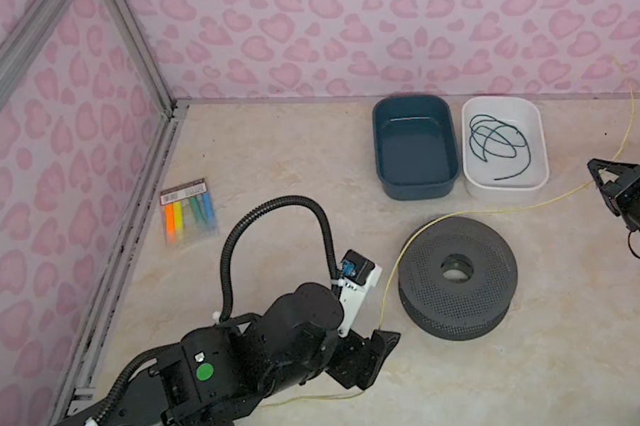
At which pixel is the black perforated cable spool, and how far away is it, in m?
(464, 296), 0.860 m
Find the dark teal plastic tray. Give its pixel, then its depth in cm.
(417, 134), 117.1 cm
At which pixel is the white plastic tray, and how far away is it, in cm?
(505, 152), 112.4 cm
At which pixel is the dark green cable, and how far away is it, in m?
(526, 140), 1.152 m
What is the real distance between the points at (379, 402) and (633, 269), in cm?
50.5
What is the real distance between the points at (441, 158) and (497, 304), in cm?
35.2
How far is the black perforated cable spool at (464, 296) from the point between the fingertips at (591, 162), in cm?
29.1
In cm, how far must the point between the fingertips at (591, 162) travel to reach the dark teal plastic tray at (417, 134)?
44.7
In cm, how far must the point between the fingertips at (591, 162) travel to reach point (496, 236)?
22.1
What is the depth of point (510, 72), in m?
1.217
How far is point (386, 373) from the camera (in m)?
0.850
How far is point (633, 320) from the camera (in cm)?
90.6
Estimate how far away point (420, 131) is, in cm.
117.3
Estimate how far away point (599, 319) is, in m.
0.906
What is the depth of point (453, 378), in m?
0.843
